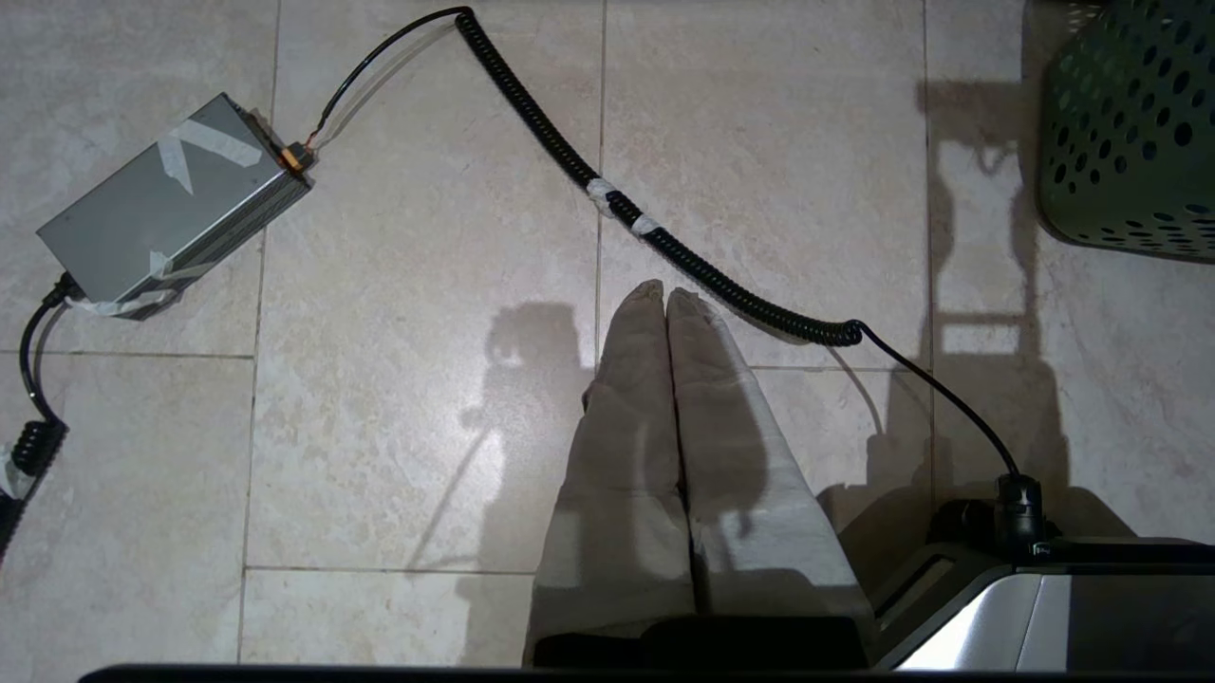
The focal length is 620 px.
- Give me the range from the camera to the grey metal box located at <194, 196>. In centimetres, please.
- I'd say 55.9 cm.
